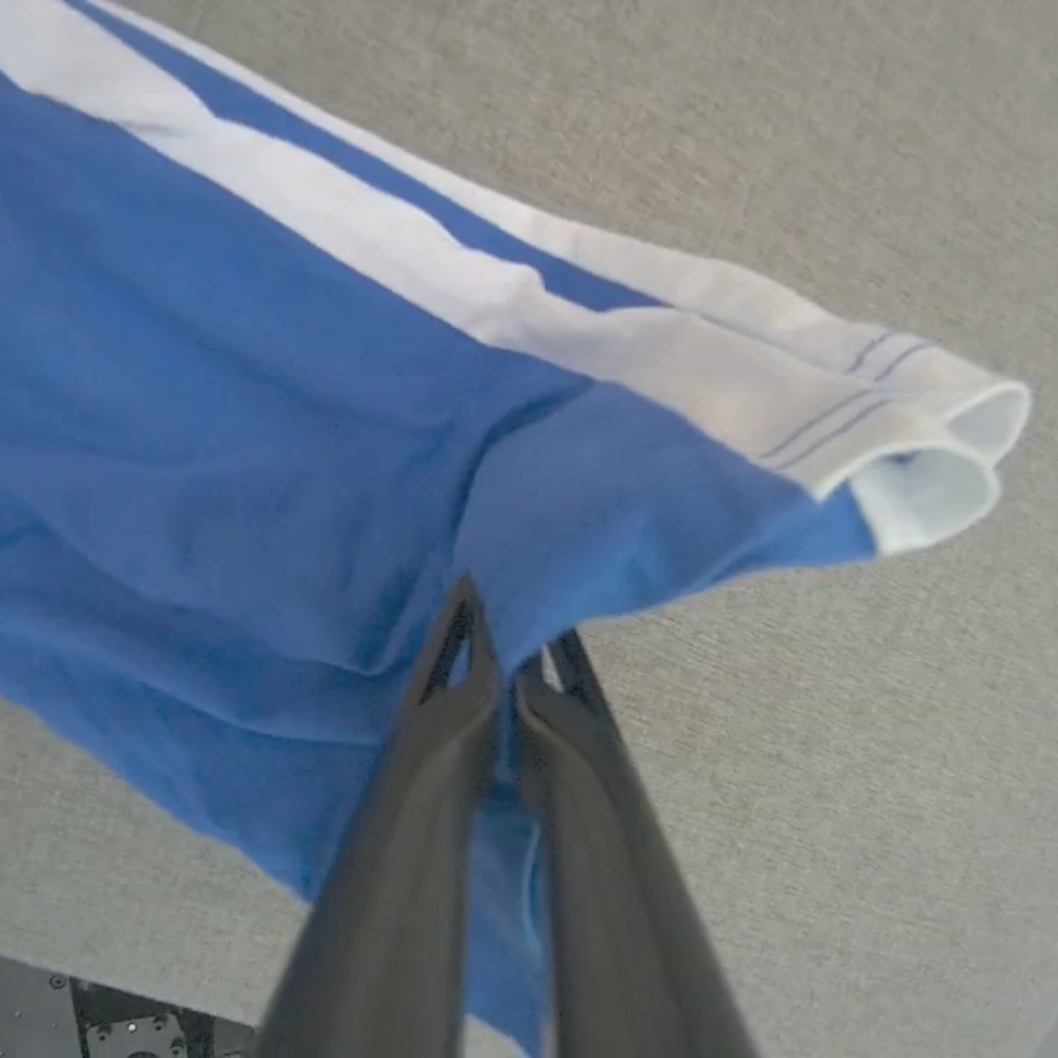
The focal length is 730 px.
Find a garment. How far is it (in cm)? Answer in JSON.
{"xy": [66, 369], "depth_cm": 14.4}
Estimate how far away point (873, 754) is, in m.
0.214
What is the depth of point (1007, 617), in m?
0.222
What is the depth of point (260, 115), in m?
0.155
